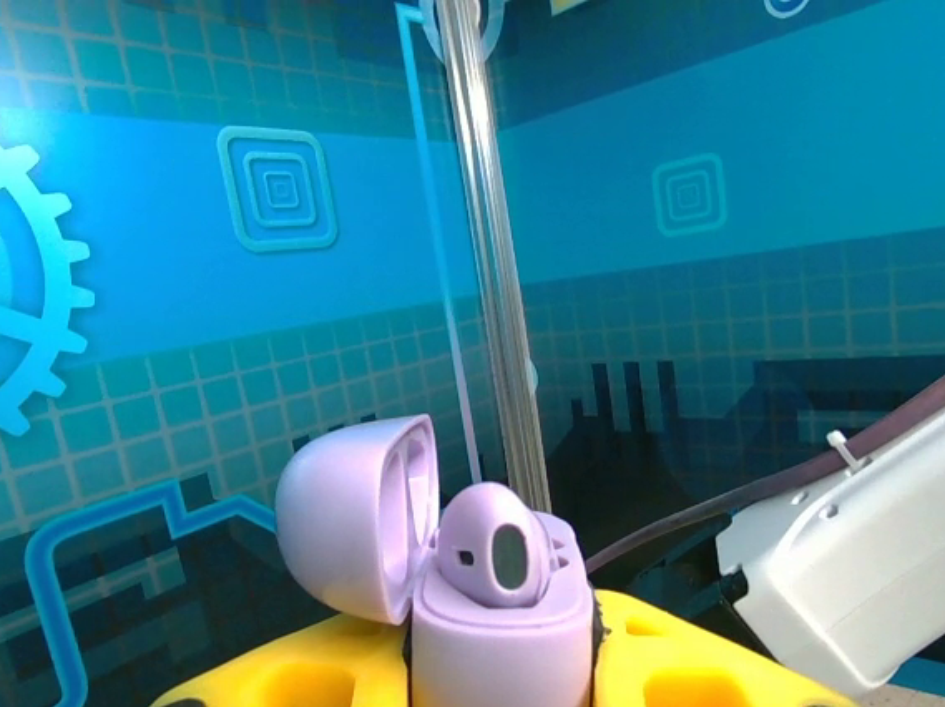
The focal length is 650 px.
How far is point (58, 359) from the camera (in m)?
0.482
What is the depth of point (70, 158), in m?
0.489
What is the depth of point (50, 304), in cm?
47.8
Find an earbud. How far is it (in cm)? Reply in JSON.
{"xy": [495, 546], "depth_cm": 7.2}
